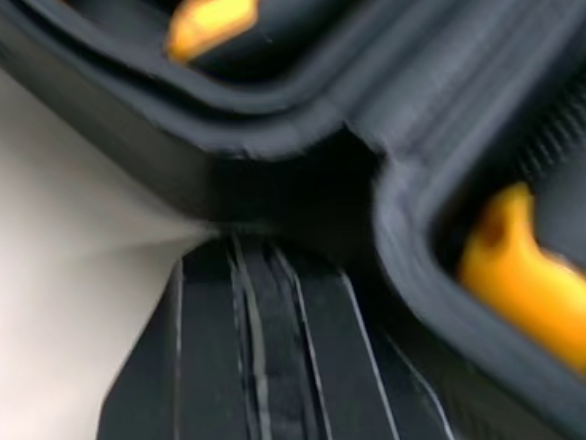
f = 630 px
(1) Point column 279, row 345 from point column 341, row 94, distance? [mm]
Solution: Around 31mm.
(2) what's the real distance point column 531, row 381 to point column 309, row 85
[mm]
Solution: Around 41mm.
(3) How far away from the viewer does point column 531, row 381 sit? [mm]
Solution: Around 62mm.
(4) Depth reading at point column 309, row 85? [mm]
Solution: Around 77mm.
